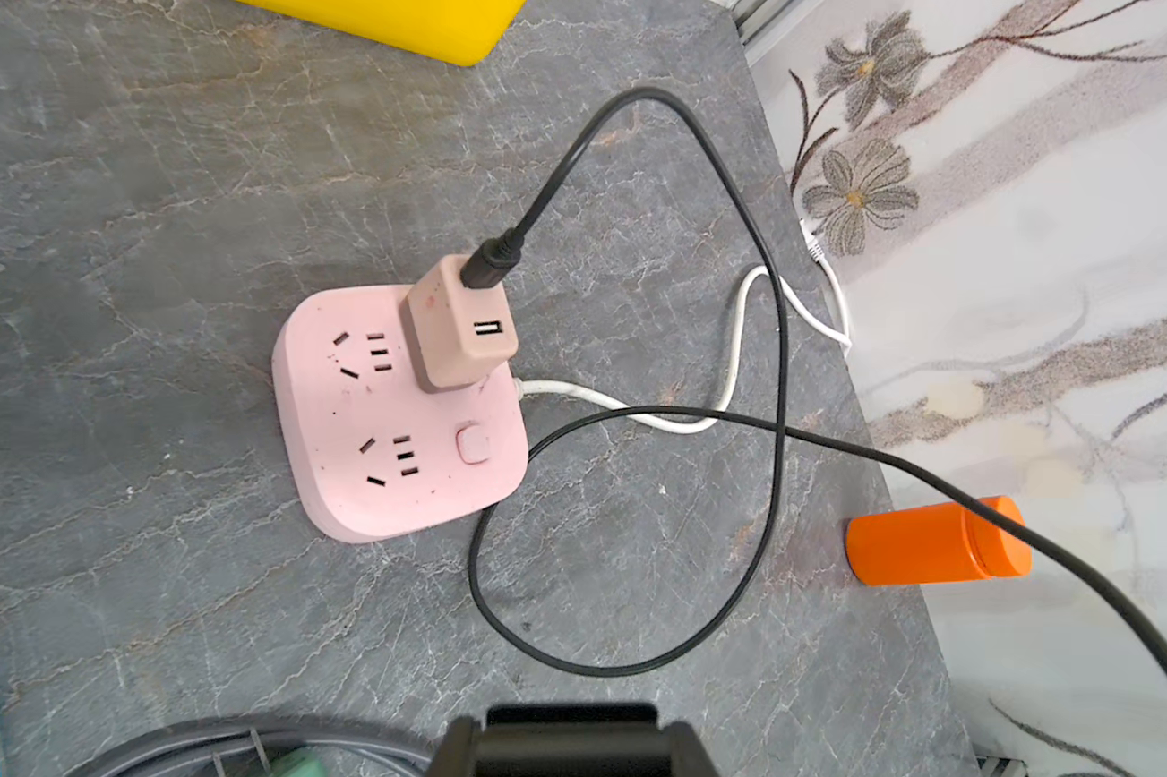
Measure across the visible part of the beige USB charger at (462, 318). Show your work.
Actual size ≈ 3.9 cm
Edges: (412, 332), (507, 306)
Apparent size = √((507 − 412)² + (332 − 306)²) = 98 px
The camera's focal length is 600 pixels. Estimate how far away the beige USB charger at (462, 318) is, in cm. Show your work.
Distance from the camera = focal length × actual size ÷ apparent size = 600 × 3.9 ÷ 98 = 23.9 cm
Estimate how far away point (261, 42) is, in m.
0.286
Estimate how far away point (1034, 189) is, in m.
0.511
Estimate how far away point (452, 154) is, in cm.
34.1
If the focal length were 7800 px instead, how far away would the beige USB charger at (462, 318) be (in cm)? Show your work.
Distance from the camera = focal length × actual size ÷ apparent size = 7800 × 3.9 ÷ 98 = 310.4 cm
